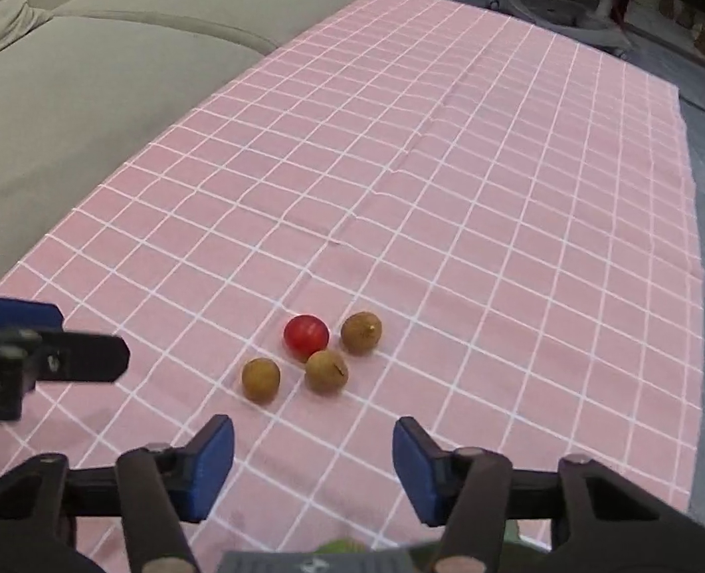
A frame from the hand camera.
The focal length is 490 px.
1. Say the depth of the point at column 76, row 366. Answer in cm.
15.0 centimetres
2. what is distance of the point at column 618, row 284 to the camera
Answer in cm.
40.4 centimetres
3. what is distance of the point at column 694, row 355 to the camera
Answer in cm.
35.9 centimetres
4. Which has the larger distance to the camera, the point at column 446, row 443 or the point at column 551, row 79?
the point at column 551, row 79
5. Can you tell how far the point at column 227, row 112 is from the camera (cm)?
53.6 centimetres
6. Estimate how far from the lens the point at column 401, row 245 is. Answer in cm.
41.3 centimetres
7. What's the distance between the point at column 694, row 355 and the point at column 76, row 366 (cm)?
44.9 centimetres
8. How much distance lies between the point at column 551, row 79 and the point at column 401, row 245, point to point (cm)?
44.9 centimetres
